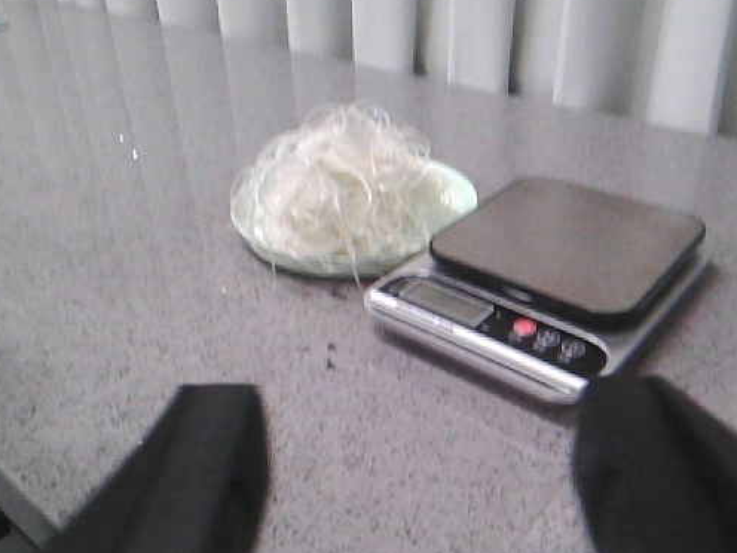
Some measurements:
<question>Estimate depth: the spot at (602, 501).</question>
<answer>around 9.7 cm</answer>
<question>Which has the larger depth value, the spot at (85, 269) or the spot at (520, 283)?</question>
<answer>the spot at (85, 269)</answer>
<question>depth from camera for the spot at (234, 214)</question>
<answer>around 54.4 cm</answer>
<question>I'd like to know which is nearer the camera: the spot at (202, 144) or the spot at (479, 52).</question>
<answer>the spot at (202, 144)</answer>
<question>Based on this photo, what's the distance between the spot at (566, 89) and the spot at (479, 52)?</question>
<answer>around 11.9 cm</answer>
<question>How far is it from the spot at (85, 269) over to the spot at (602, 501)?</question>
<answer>around 48.8 cm</answer>
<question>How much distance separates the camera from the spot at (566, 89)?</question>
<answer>around 80.4 cm</answer>
